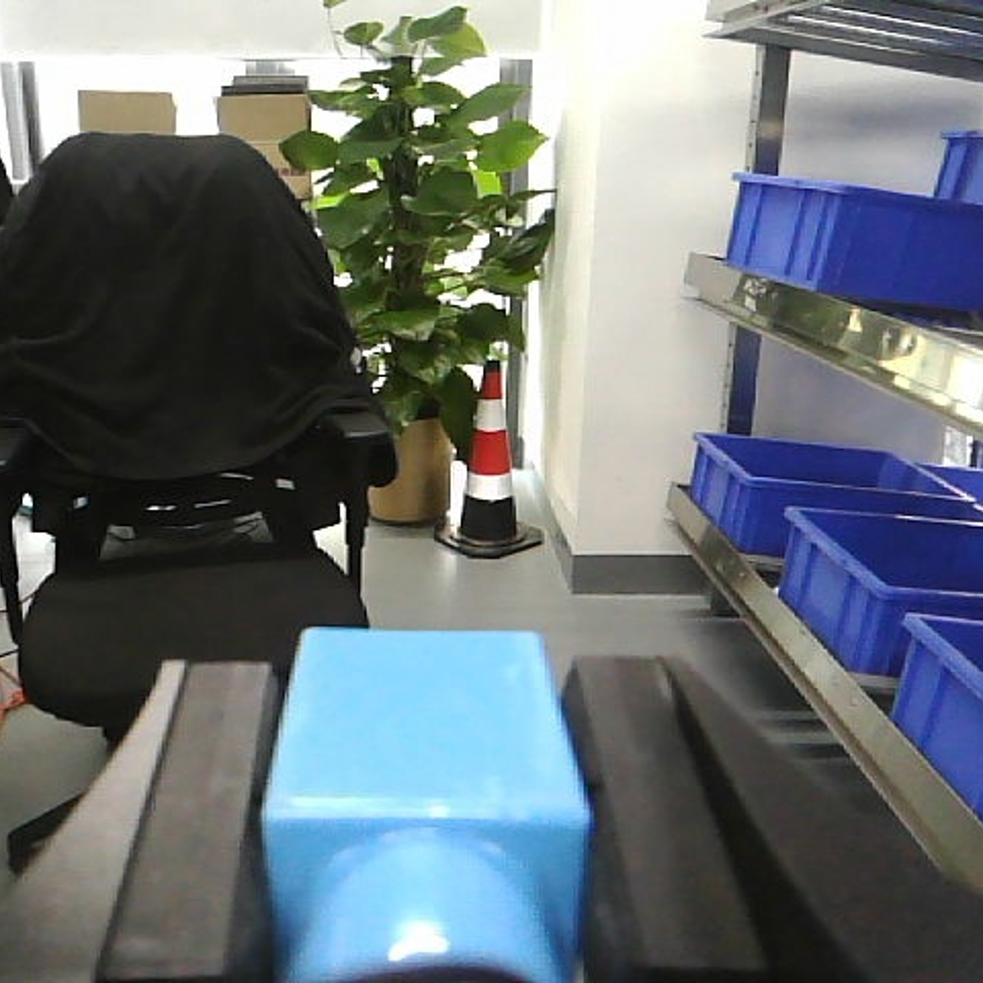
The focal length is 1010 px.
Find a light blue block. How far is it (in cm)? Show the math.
Location: (429, 818)
Opposite edges: (265, 805), (586, 805)
Apparent size = 586 - 265 = 321 px
Actual size ≈ 2.7 cm
Distance = focal length * actual size / apparent size = 1010 * 2.7 / 321 = 8.5 cm
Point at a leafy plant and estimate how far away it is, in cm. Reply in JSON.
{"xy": [429, 236], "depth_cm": 269.0}
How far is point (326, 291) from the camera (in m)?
1.75
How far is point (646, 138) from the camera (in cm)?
219.5
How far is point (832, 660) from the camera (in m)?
1.53
